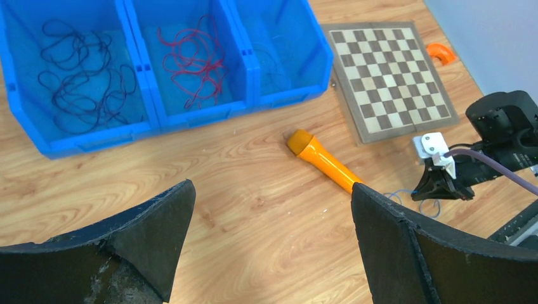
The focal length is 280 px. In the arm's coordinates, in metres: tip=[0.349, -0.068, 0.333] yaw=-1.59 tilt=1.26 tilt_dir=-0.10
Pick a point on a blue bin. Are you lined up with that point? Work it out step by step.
Blue bin: pixel (190, 117)
Spot straight below the gripper: (222, 233)
Error right in the image ~ -0.067 m
Error up in the image ~ 0.169 m
Image right, in the arm's axes = (cos(yaw), sin(yaw)) = (cos(-1.59), sin(-1.59)) = (-0.019, -1.000)
Image up, in the arm's axes = (-sin(yaw), cos(yaw)) = (1.000, -0.019)
Move = error right * image right + error up * image up = -0.067 * (-0.019, -1.000) + 0.169 * (1.000, -0.019) = (0.170, 0.064) m
Target = tip + move = (0.349, -0.068) + (0.170, 0.064) = (0.519, -0.004) m
Length of the move = sqrt(0.170**2 + 0.064**2) = 0.182 m
Lined up (within 0.02 m)? 0.182 >= 0.02, so no
